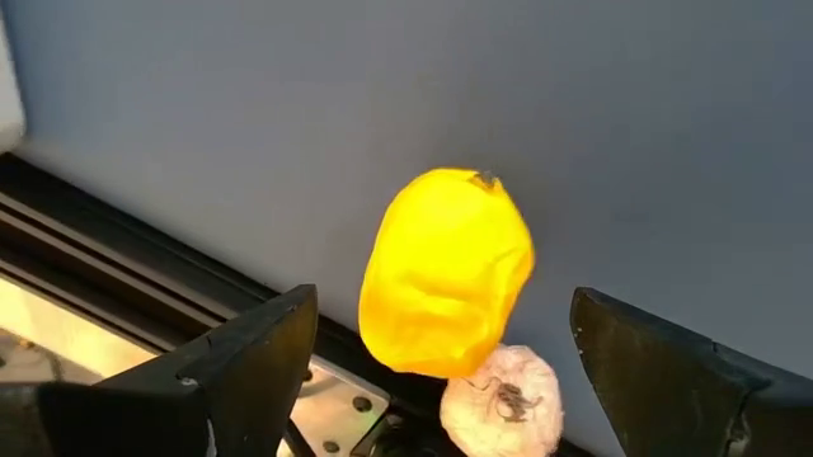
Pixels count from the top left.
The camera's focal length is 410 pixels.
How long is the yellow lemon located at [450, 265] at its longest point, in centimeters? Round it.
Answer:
Roughly 6 cm
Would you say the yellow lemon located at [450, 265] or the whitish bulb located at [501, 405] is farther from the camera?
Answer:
The whitish bulb
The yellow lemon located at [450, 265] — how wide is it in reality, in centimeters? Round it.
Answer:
Roughly 4 cm
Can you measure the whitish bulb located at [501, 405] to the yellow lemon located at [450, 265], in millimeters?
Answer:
Roughly 60 mm
